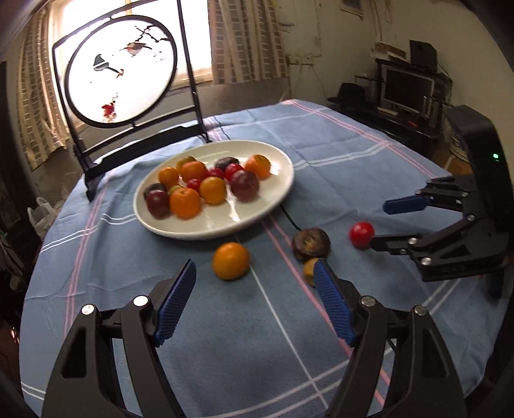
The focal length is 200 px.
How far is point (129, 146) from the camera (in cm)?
41.6
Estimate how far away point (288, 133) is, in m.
0.48
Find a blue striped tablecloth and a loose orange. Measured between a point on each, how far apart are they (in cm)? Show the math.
Blue striped tablecloth: pixel (337, 151), depth ≈ 38.0 cm
Loose orange: pixel (230, 260), depth ≈ 18.2 cm
Offset across the image ≈ 26.5 cm
Depth offset = 38.0 - 18.2 = 19.8 cm
Straight-line distance = √(offset across the image² + depth offset²) = √(26.5² + 19.8²) = 33.1 cm
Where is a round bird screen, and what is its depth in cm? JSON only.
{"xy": [120, 74], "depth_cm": 29.7}
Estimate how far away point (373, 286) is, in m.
0.16
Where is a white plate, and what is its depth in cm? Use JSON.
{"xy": [283, 190], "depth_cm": 25.0}
